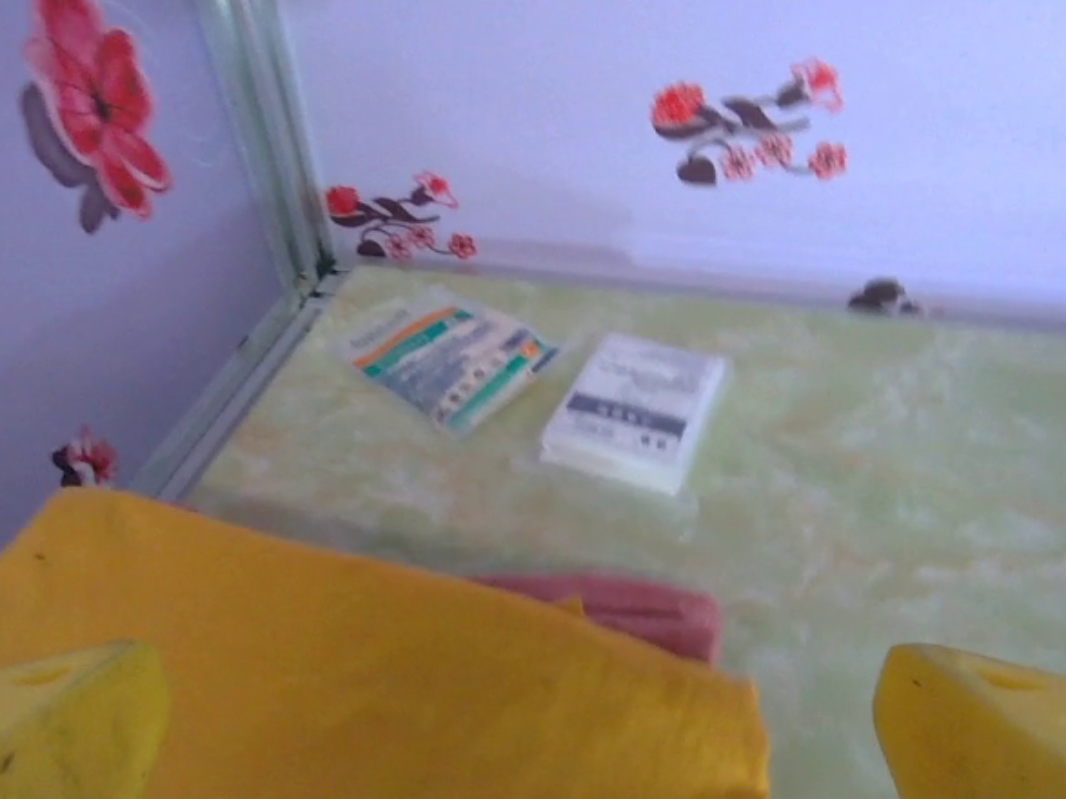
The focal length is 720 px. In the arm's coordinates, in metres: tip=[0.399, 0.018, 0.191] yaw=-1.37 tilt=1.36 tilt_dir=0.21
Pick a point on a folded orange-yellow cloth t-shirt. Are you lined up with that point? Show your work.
Folded orange-yellow cloth t-shirt: pixel (384, 703)
Spot straight below the gripper: below the image
Error right in the image ≈ -0.043 m
Error up in the image ≈ 0.049 m
Image right, in the arm's axes = (cos(yaw), sin(yaw)) = (cos(-1.37), sin(-1.37)) = (0.199, -0.980)
Image up, in the arm's axes = (-sin(yaw), cos(yaw)) = (0.980, 0.199)
Move = error right * image right + error up * image up = -0.043 * (0.199, -0.980) + 0.049 * (0.980, 0.199) = (0.039, 0.052) m
Target = tip + move = (0.399, 0.018) + (0.039, 0.052) = (0.438, 0.070) m
Distance to move = sqrt(0.039^2 + 0.052^2) = 0.065 m
Lined up (within 0.02 m)? 0.065 >= 0.02, so no
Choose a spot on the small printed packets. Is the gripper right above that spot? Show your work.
Small printed packets: pixel (638, 409)
Spot straight below the gripper: below the image
Error right in the image ≈ 0.052 m
Error up in the image ≈ 0.212 m
Image right, in the arm's axes = (cos(yaw), sin(yaw)) = (cos(-1.37), sin(-1.37)) = (0.199, -0.980)
Image up, in the arm's axes = (-sin(yaw), cos(yaw)) = (0.980, 0.199)
Move = error right * image right + error up * image up = 0.052 * (0.199, -0.980) + 0.212 * (0.980, 0.199) = (0.218, -0.009) m
Target = tip + move = (0.399, 0.018) + (0.218, -0.009) = (0.617, 0.009) m
Distance to move = sqrt(0.218^2 + (-0.009)^2) = 0.218 m
Lined up (within 0.02 m)? 0.218 >= 0.02, so no
